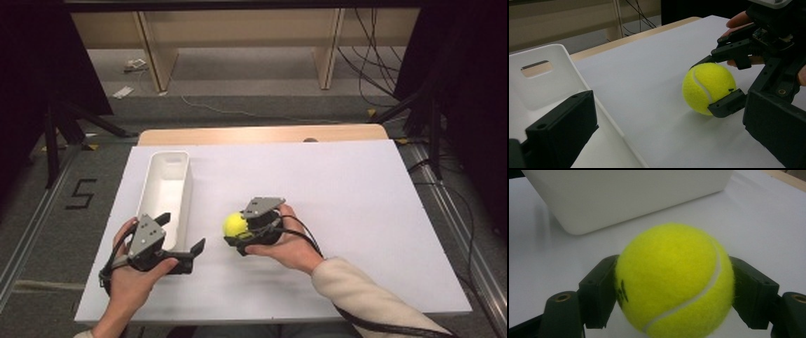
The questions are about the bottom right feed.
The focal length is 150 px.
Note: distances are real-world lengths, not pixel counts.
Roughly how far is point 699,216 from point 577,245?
6.67 inches

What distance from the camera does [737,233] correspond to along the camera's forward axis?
0.667 feet

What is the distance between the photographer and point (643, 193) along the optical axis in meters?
0.186

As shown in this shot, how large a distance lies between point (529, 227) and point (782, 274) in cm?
31.8

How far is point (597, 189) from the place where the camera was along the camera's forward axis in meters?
0.156

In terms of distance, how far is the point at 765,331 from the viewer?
0.393ft

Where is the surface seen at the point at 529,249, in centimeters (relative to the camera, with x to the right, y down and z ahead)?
(-15.4, -0.5, 18.2)

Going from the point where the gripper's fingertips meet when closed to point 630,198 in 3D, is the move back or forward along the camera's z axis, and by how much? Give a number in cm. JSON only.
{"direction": "forward", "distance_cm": 7.0}

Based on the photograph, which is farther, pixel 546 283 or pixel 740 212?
pixel 740 212

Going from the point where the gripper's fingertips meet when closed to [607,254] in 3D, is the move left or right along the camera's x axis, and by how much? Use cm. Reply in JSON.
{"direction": "left", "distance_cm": 6.6}

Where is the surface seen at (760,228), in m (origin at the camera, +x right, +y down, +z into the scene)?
(0.142, -0.035, 0.209)

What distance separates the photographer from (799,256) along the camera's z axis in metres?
0.181

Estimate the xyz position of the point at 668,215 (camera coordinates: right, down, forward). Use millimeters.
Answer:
(16, -57, 223)

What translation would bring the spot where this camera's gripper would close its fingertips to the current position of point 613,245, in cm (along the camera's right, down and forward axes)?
(-6.3, -1.7, 7.5)

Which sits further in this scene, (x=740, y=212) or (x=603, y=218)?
(x=740, y=212)

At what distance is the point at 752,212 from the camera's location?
0.758ft

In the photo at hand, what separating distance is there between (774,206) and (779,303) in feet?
0.794

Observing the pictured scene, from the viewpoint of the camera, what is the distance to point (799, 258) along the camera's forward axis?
179 millimetres

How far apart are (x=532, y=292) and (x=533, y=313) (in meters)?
0.023

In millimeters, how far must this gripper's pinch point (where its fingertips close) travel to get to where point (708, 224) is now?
127

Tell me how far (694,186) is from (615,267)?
194 mm

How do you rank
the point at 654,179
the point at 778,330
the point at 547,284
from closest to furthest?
the point at 778,330
the point at 547,284
the point at 654,179

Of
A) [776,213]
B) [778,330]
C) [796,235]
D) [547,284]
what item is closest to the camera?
[778,330]

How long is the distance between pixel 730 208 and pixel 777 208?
2.93 inches

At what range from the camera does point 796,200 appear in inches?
9.89

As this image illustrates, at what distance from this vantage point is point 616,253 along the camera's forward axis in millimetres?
181

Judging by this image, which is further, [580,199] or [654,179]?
[654,179]
